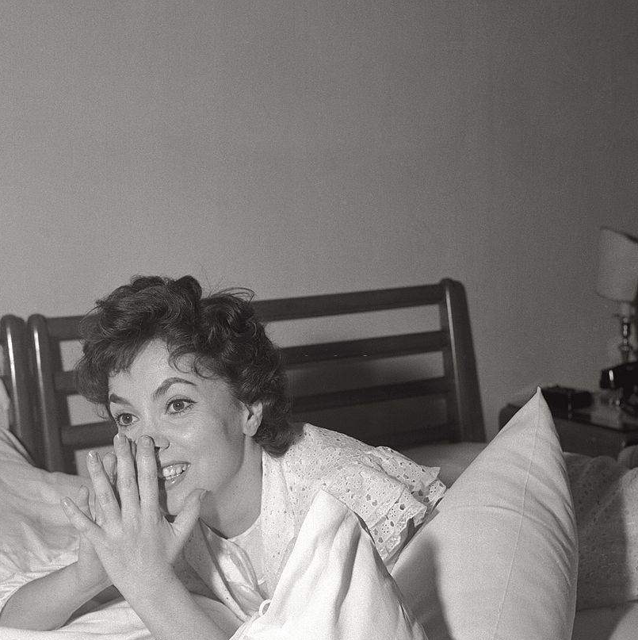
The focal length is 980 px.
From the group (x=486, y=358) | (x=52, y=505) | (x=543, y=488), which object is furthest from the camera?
(x=486, y=358)

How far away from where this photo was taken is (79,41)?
2.42m

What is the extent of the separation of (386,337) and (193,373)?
1461 millimetres

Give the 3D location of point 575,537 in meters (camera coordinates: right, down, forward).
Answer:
(0.33, 0.28, 1.28)

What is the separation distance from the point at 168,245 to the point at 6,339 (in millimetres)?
483

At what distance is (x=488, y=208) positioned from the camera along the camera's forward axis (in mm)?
3061

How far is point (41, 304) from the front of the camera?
2.46 m

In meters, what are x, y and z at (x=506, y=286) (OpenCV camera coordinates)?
(0.59, -0.11, 3.11)

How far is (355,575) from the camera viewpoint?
86 centimetres

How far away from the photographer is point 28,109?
2.39 metres

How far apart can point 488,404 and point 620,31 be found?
1.32 meters

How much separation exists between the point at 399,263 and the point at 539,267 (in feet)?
1.79

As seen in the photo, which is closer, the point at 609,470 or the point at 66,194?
the point at 609,470

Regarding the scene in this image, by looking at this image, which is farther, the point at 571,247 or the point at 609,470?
the point at 571,247

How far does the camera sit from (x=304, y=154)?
2.72 m

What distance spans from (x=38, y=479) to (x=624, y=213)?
7.18 feet

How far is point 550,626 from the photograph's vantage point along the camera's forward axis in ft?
3.63

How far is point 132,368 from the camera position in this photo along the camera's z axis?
4.44 ft

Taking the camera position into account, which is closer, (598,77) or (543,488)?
(543,488)

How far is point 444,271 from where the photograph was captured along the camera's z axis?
2990 millimetres

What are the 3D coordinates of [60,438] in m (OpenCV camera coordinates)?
(-0.64, 0.29, 2.41)

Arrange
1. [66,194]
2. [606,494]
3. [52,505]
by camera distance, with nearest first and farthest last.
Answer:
[606,494]
[52,505]
[66,194]

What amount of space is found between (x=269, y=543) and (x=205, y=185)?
1.35 m
